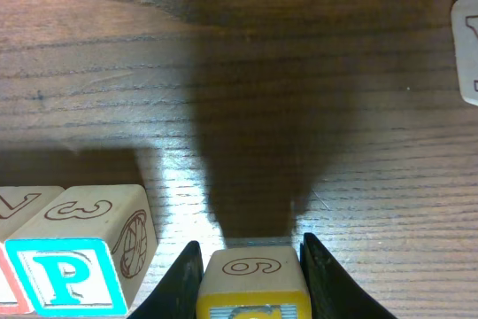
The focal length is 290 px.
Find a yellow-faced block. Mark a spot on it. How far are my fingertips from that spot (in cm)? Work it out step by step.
Where the fingertips would meet: pixel (243, 263), depth ≈ 9.5 cm
Yellow-faced block: pixel (253, 288), depth ≈ 7.6 cm
Forward = object depth - fingertip depth = 7.6 - 9.5 = -1.9 cm
Right of the fingertips ≈ 0.3 cm
Down from the fingertips ≈ 0.0 cm
Straight-line distance = √(forward² + right² + down²) = √((-1.9)² + 0.3² + 0.0²) = 1.9 cm
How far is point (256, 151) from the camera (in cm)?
9.7
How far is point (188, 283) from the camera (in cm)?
7.1
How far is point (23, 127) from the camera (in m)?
0.097
